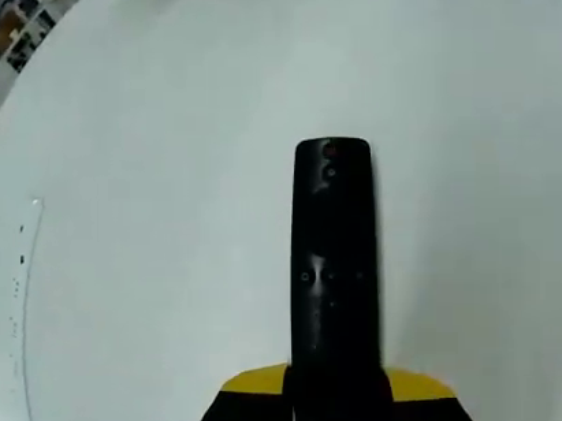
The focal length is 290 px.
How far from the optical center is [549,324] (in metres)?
0.10

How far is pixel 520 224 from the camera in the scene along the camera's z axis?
11.6cm

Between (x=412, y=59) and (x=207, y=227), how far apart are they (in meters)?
0.17

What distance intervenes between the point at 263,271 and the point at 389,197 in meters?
0.07

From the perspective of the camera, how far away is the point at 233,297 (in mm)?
143

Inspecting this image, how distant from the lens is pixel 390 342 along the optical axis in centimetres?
11.8

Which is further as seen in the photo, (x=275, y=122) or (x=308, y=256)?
(x=275, y=122)

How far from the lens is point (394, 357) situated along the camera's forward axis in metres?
0.12

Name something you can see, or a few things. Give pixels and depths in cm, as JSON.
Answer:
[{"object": "black remote", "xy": [332, 283], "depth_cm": 11.3}, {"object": "white table", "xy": [505, 146], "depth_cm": 13.0}]

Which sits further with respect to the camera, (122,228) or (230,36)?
(230,36)

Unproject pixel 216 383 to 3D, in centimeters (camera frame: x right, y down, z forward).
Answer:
(-3.8, 8.9, 13.2)

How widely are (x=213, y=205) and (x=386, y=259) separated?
9.7 centimetres

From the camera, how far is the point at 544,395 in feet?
0.27

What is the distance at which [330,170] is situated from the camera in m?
0.13

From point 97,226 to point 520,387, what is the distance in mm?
284

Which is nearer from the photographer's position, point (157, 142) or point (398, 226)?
point (398, 226)

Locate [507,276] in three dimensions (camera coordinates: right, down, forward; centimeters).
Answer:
(11.4, 3.4, 11.1)

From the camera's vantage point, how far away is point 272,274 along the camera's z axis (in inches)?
5.57
